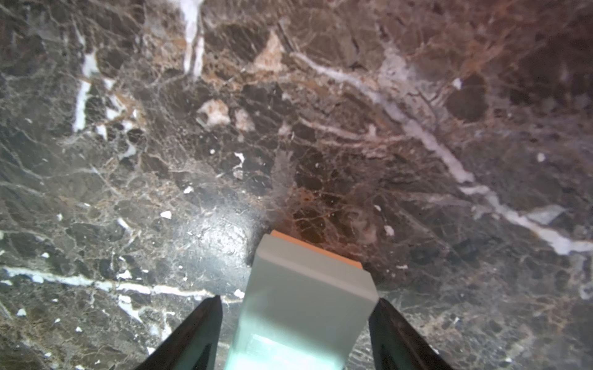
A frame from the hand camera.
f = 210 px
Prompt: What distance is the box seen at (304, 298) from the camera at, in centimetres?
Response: 8.4 centimetres

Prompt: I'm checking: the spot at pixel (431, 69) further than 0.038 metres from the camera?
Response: yes

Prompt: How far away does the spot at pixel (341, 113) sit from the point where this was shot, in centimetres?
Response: 9.2 centimetres

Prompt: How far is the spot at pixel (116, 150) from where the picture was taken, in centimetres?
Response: 10.9 centimetres

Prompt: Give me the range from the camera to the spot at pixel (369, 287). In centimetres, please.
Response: 8.5 centimetres

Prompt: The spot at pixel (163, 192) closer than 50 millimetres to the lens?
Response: no

